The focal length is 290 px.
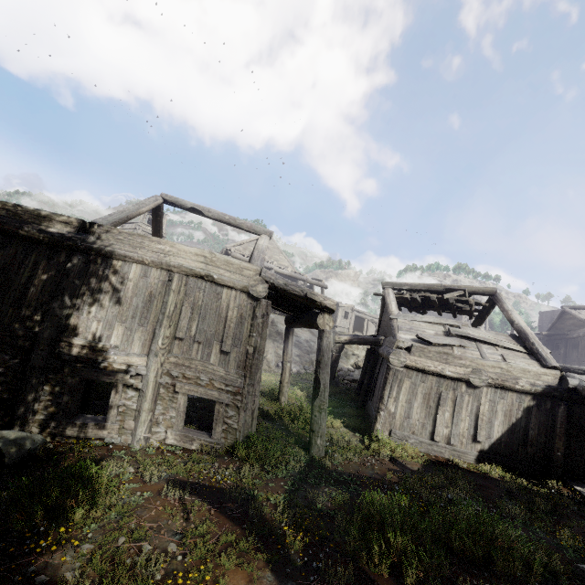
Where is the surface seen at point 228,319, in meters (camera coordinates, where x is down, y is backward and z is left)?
(0.72, -7.85, 1.73)

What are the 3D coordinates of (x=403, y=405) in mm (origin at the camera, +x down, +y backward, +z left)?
(3772, -9773, -3711)

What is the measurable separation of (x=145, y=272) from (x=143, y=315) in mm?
1116

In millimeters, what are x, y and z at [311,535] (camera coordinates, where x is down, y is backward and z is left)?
(3850, -4641, -297)

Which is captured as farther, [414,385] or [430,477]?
[414,385]

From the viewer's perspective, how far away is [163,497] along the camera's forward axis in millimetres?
5082

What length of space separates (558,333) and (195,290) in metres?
39.5

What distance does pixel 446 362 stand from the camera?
31.8 feet

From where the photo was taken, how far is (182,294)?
7738 millimetres

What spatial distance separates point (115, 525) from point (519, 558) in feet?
20.0

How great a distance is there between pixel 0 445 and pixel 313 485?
6081mm

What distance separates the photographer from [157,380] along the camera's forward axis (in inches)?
284

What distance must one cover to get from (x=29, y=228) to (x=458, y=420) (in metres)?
13.1

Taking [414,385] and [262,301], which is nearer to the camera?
[262,301]

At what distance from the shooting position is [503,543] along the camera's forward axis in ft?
15.5

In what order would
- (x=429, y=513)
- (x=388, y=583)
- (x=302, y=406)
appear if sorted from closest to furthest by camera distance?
(x=388, y=583) → (x=429, y=513) → (x=302, y=406)

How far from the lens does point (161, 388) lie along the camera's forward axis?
7270 millimetres

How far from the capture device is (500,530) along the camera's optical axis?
492 centimetres

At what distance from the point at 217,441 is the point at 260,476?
5.21 feet

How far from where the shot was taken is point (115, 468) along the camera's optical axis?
581cm

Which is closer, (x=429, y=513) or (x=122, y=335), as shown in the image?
(x=429, y=513)

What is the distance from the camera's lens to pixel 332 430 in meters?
10.3

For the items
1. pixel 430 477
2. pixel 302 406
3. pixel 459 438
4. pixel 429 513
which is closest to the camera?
pixel 429 513
